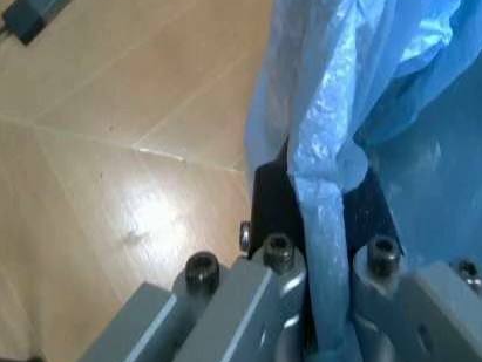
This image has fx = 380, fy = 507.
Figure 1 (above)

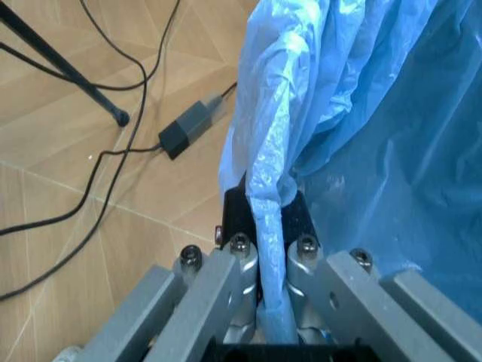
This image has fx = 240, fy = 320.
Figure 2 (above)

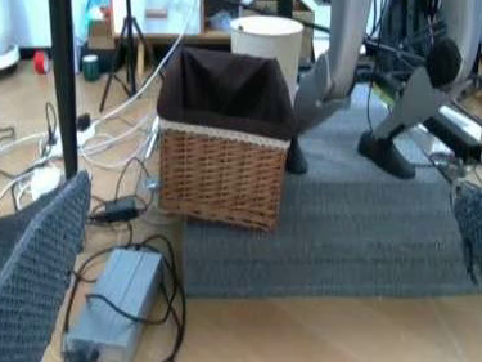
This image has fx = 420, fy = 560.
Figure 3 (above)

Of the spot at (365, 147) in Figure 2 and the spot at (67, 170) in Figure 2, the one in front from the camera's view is the spot at (365, 147) in Figure 2.
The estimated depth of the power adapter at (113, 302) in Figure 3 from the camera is 907 mm.
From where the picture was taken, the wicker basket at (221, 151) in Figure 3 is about 938 mm away.
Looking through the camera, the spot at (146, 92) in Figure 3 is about 2069 mm away.
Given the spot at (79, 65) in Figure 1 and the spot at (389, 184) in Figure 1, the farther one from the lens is the spot at (79, 65) in Figure 1.
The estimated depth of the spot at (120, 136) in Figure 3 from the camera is 1648 mm.
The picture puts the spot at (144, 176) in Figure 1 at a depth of 775 mm.
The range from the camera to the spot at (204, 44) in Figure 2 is 737 mm.
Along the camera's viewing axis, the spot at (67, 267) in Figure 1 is 738 mm out.
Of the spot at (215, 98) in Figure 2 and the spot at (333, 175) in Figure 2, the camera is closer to the spot at (333, 175) in Figure 2.
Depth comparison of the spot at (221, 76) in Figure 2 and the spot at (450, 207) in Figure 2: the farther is the spot at (221, 76) in Figure 2.
